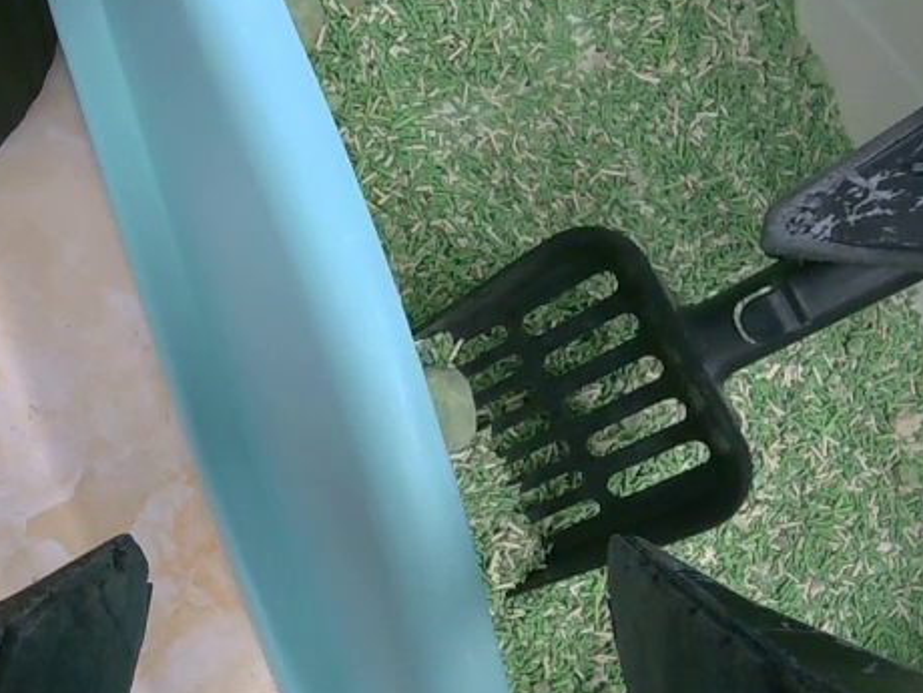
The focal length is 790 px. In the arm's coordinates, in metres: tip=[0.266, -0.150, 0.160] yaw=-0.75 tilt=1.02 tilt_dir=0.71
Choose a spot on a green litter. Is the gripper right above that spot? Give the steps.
Green litter: pixel (651, 105)
Where the gripper would land: (376, 558)
Offset right in the image ≈ 0.135 m
Offset up in the image ≈ 0.188 m
Image right, in the arm's axes = (cos(yaw), sin(yaw)) = (cos(-0.75), sin(-0.75)) = (0.732, -0.682)
Image up, in the arm's axes = (-sin(yaw), cos(yaw)) = (0.682, 0.732)
Move = offset right × image right + offset up × image up = 0.135 × (0.732, -0.682) + 0.188 × (0.682, 0.732) = (0.227, 0.046) m
Goal = tip + move = (0.266, -0.150) + (0.227, 0.046) = (0.493, -0.104) m
Distance to move = √(0.227² + 0.046²) = 0.232 m
Lined up (within 0.02 m)? 0.232 ≥ 0.02, so no
